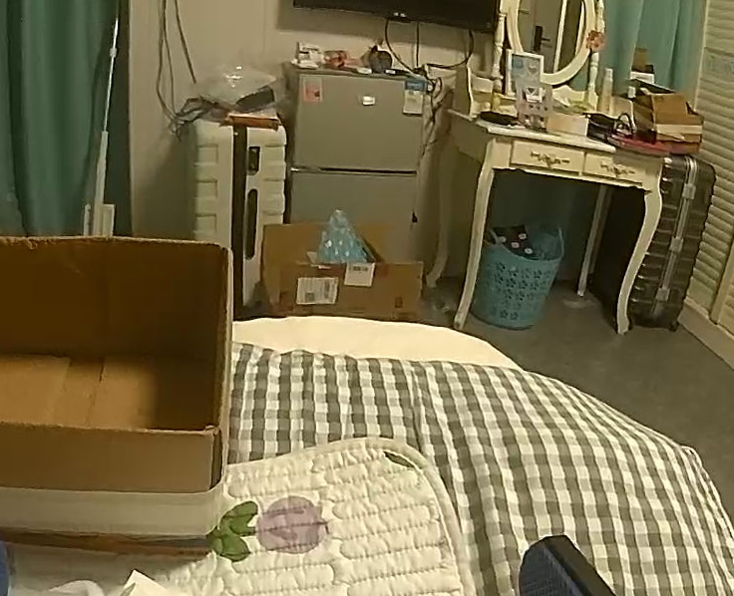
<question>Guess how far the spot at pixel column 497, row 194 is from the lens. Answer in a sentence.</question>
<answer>The depth is 7.3 feet.</answer>
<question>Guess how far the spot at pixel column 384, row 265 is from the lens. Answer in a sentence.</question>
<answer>The depth is 5.2 feet.</answer>
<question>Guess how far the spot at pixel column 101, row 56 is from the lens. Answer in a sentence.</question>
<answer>The depth is 6.2 feet.</answer>
